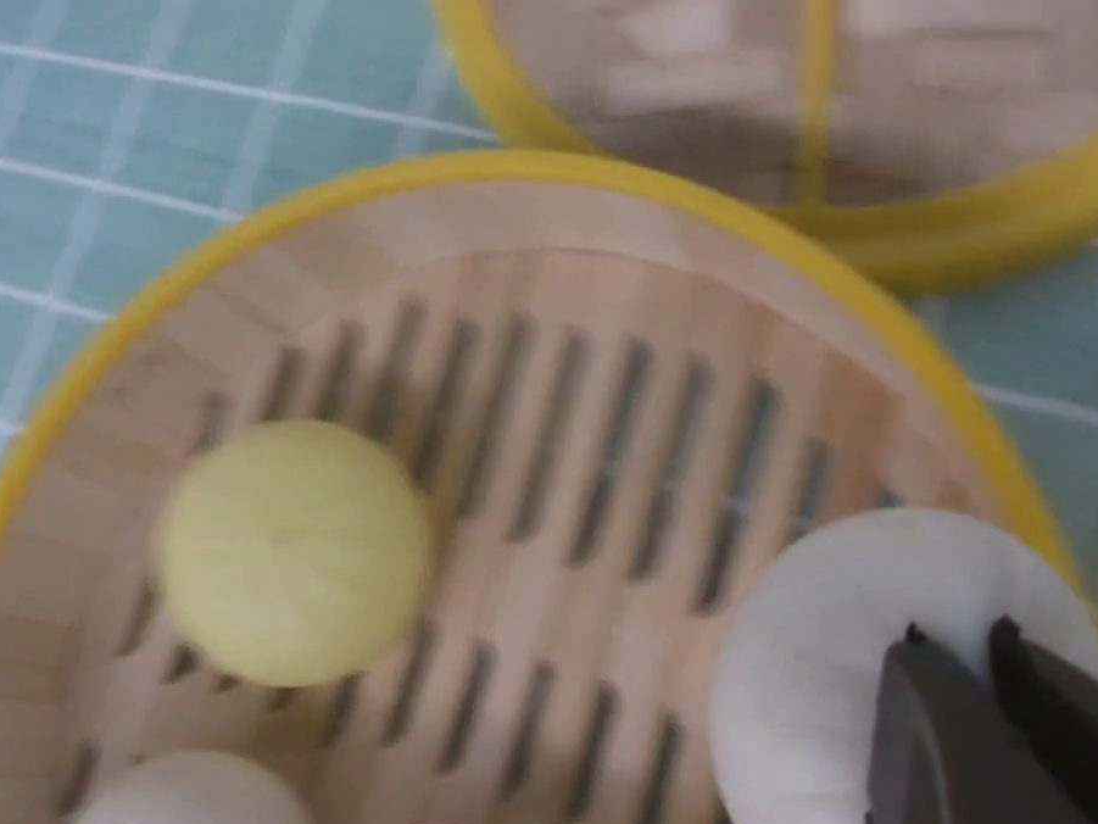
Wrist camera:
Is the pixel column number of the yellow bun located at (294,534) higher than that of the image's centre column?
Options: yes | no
no
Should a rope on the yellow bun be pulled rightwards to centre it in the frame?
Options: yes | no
yes
